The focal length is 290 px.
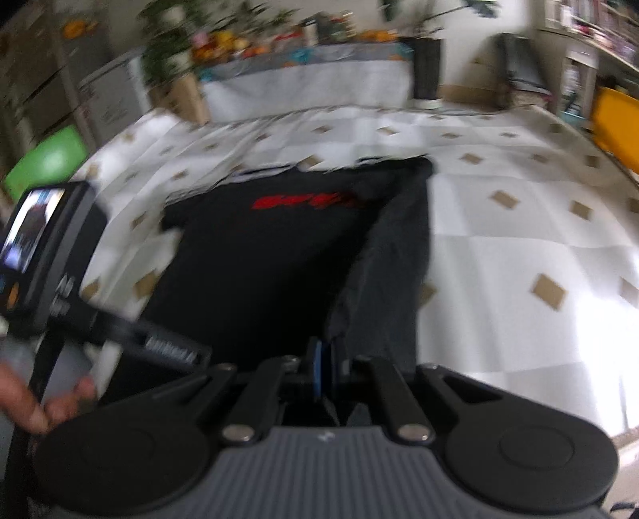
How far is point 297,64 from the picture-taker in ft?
4.454

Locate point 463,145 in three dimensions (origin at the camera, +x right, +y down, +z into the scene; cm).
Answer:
(32.7, -31.0, 60.5)

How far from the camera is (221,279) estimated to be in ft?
1.140

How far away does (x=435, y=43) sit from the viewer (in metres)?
1.206

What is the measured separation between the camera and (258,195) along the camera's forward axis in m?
0.465

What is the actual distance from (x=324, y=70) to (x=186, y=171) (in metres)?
1.175

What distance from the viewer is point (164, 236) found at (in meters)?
0.436

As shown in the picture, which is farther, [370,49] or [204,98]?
[204,98]

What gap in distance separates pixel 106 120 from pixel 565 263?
2360 mm

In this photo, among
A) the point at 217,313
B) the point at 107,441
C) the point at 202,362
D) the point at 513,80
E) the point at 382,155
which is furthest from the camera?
the point at 513,80

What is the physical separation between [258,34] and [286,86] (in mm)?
467

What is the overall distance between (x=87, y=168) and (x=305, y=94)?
1262 millimetres

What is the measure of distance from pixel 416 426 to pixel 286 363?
48 millimetres

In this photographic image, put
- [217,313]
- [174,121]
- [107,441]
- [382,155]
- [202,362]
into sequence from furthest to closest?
[174,121], [382,155], [217,313], [202,362], [107,441]

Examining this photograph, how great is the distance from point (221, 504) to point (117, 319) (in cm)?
14.8

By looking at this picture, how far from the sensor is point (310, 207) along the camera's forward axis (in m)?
0.422

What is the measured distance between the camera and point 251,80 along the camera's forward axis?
1420 mm

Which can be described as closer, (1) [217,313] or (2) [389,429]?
(2) [389,429]

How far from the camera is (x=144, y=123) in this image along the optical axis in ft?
2.659

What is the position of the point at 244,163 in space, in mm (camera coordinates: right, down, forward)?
(-192, -264, 649)

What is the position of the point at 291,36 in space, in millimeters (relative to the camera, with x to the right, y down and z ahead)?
(-206, -1453, 1372)

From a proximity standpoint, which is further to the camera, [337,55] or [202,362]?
[337,55]

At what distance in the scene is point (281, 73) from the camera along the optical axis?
1392 millimetres
